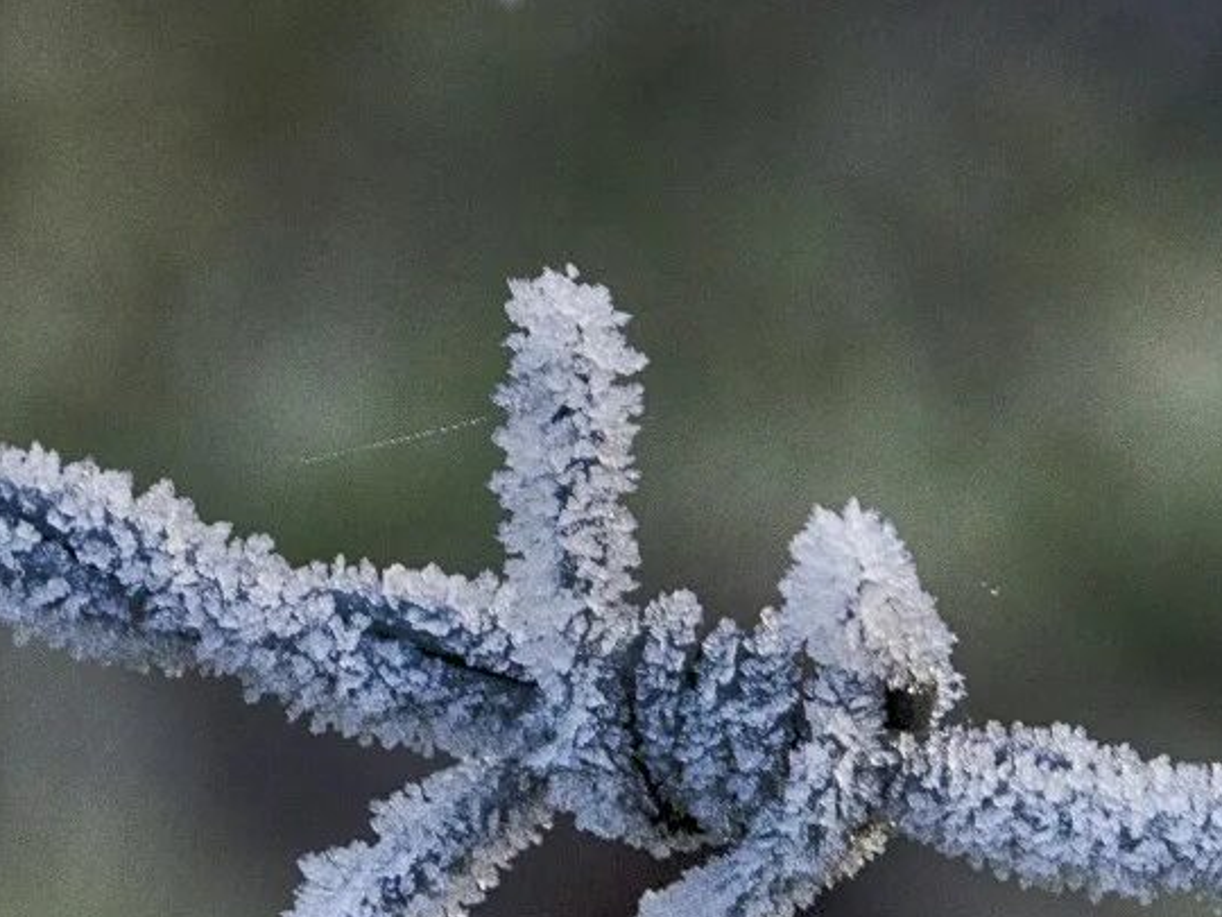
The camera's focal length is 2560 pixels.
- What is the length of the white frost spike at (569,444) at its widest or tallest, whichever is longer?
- 0.6 inches.
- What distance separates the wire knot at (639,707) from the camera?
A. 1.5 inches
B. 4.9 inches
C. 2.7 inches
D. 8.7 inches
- B. 4.9 inches
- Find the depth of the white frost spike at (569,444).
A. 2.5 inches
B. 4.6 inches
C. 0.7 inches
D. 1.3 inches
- B. 4.6 inches
